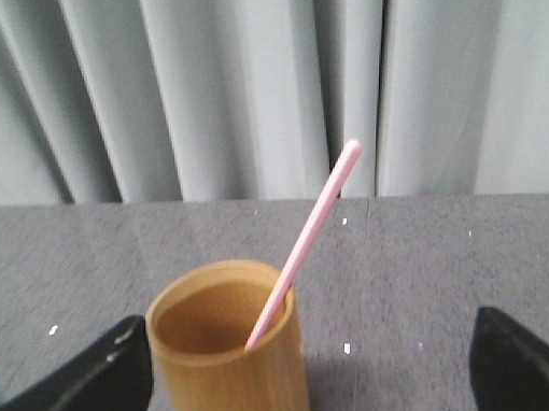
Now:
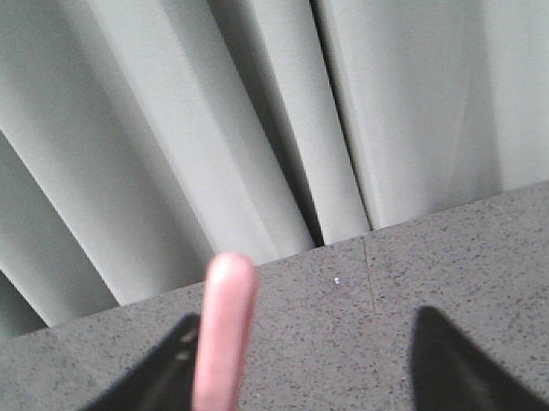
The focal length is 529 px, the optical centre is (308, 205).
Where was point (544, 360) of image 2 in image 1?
[459, 288]
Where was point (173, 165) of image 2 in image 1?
[254, 112]
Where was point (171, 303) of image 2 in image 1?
[224, 209]
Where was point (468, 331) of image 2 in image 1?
[421, 265]
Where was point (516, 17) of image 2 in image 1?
[511, 79]
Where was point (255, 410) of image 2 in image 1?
hidden
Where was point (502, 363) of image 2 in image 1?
[435, 284]
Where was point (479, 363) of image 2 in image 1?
on the gripper
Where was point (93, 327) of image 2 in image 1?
[164, 208]
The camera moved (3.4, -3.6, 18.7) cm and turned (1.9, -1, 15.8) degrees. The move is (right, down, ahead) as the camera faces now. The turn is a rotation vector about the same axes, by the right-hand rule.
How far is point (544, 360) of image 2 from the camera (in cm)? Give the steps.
Match in image 1: (459, 288)
Lens distortion: small
With the camera's turn undone = (459, 288) rotated by (-1.9, 1, -15.8) degrees = (489, 260)
Disparity in y = 260 - 360 = -100 px
Pixels from centre = 260 - 205 = 55 px
Depth = (focal length * move down - pixels from centre * move ahead) / disparity = (529 * (-3.6) - 55 * 18.7) / (-100) = (-1904.4 - 1028.5) / (-100) = -2932.9 / (-100) = 29.3 cm
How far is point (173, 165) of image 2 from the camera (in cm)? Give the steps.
Match in image 1: (254, 112)
Lens distortion: small
With the camera's turn undone = (254, 112) rotated by (-1.9, 1, -15.8) degrees = (243, 147)
Disparity in x = 243 - 173 = 70 px
Pixels from centre = 243 - 308 = -65 px
Depth = (focal length * move right - pixels from centre * move ahead) / disparity = (529 * 3.4 - (-65) * 18.7) / 70 = (1798.6 - (-1215.5)) / 70 = 3014.1 / 70 = 43.1 cm
